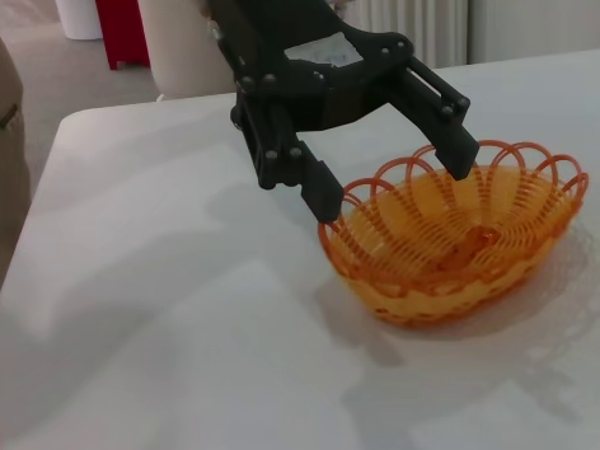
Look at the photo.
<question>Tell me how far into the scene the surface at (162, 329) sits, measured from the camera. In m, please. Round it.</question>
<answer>0.43 m</answer>
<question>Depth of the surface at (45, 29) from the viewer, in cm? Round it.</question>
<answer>360 cm</answer>
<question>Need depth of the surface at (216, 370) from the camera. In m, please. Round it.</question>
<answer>0.39 m</answer>
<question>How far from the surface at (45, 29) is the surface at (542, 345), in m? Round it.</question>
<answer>3.58 m</answer>
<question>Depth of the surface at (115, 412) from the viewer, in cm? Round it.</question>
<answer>37 cm</answer>
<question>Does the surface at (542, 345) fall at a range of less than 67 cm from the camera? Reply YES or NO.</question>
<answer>YES</answer>
